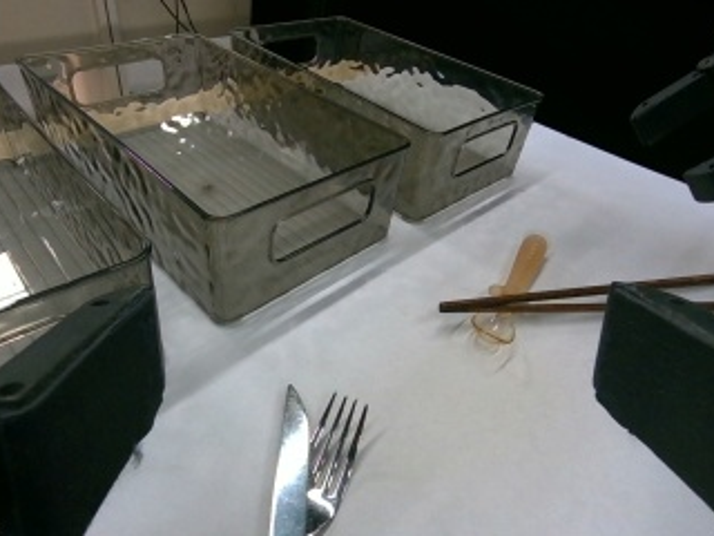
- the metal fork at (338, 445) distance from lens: 230 mm
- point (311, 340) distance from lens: 278 mm
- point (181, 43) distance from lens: 430 mm
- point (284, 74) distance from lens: 413 mm
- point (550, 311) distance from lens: 321 mm
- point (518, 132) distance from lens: 421 mm
